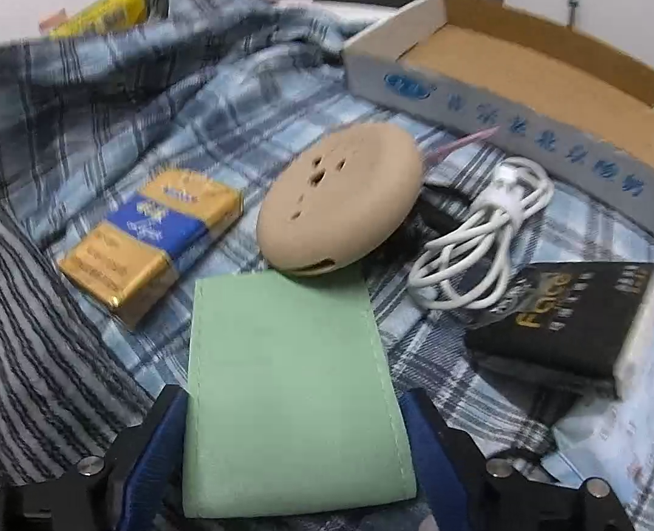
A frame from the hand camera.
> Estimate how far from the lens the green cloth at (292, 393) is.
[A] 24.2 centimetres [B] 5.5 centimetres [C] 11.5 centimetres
C
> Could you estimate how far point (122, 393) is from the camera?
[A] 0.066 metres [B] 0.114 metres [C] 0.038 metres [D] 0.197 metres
B
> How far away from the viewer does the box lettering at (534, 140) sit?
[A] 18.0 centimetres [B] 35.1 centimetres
A
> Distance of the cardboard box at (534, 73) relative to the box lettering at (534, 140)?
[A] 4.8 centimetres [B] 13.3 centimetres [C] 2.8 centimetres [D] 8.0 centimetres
B
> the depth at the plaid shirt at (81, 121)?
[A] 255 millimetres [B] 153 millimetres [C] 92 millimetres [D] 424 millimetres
A
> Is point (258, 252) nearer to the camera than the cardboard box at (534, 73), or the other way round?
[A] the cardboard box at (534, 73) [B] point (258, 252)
B
